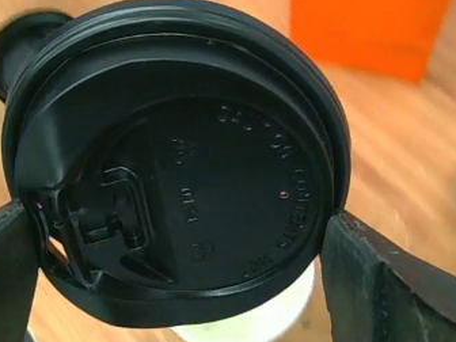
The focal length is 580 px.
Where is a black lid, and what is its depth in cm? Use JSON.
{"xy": [174, 132], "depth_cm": 12.8}
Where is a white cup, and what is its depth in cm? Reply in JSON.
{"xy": [239, 335], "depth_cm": 30.1}
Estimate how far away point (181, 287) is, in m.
0.15
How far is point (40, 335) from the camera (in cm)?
41.7
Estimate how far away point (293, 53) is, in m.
0.13
